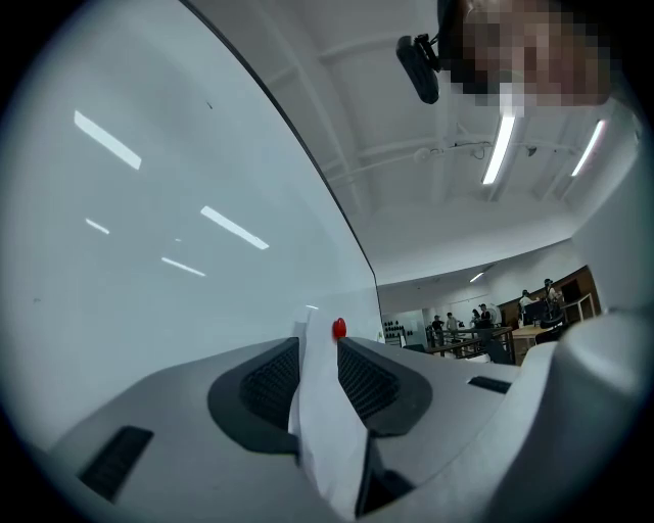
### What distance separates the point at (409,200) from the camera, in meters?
2.801 m

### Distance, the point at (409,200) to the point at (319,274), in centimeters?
335.7 cm

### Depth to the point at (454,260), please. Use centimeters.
234.0 cm

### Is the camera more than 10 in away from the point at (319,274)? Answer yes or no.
no

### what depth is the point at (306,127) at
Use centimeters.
168.6 cm

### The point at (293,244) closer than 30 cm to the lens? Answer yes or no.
yes

